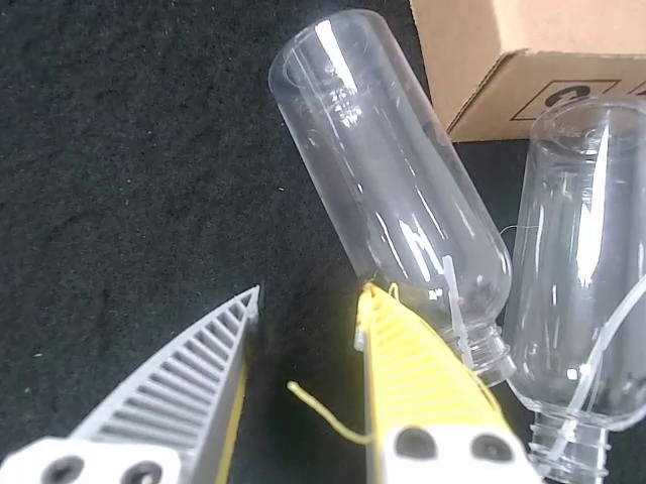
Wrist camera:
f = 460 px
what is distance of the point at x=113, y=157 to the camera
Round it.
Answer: From the viewpoint of this photo, the point at x=113, y=157 is 17 cm away.
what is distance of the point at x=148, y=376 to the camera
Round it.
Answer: From the viewpoint of this photo, the point at x=148, y=376 is 10 cm away.
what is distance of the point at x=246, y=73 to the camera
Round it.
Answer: From the viewpoint of this photo, the point at x=246, y=73 is 19 cm away.
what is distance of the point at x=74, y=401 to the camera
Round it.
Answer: From the viewpoint of this photo, the point at x=74, y=401 is 15 cm away.
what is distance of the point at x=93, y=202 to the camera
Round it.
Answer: From the viewpoint of this photo, the point at x=93, y=202 is 17 cm away.
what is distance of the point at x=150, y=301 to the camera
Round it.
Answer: From the viewpoint of this photo, the point at x=150, y=301 is 16 cm away.
